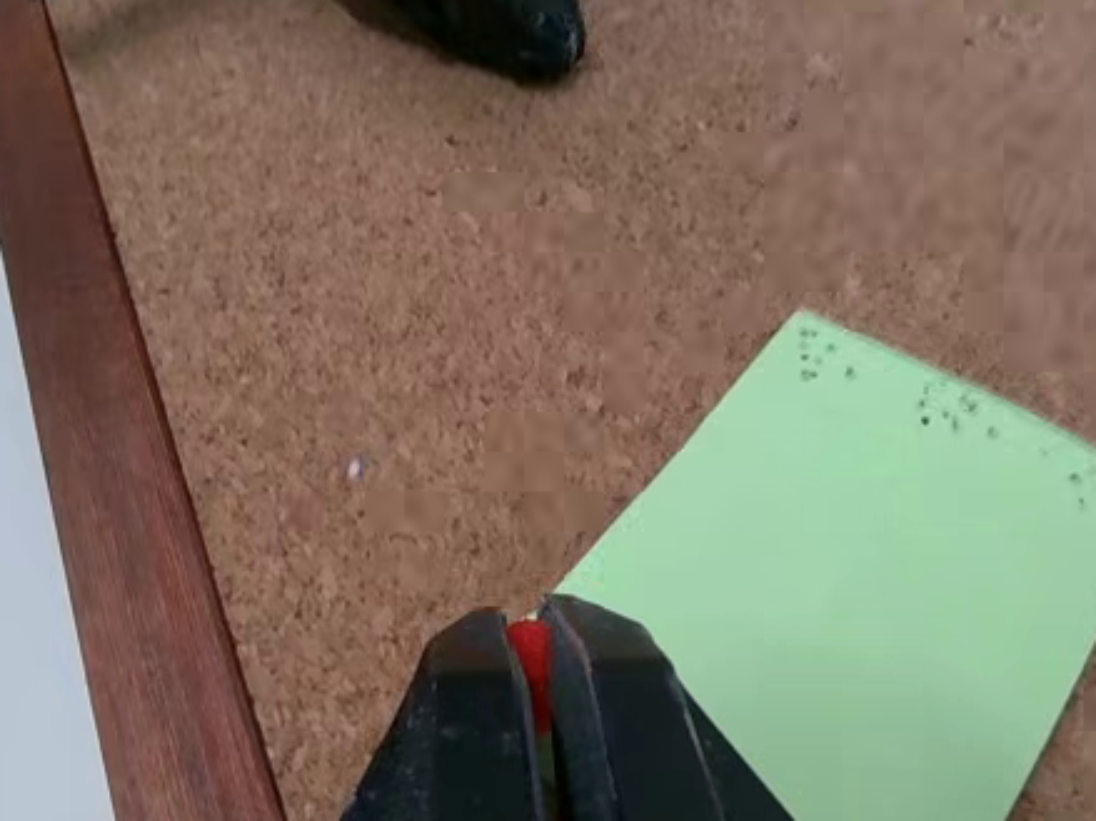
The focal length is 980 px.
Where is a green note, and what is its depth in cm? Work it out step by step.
Pixel: (880, 562)
Opposite edges: (607, 534), (1038, 756)
Size in the image = sqrt((1038 - 607)**2 + (756 - 534)**2) = 485 px
Physical size ~ 5.2 cm
Depth = focal length * physical size / size in the image = 980 * 5.2 / 485 = 10.5 cm
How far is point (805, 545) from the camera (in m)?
0.117
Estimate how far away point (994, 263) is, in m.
0.135
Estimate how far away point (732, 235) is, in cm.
14.3
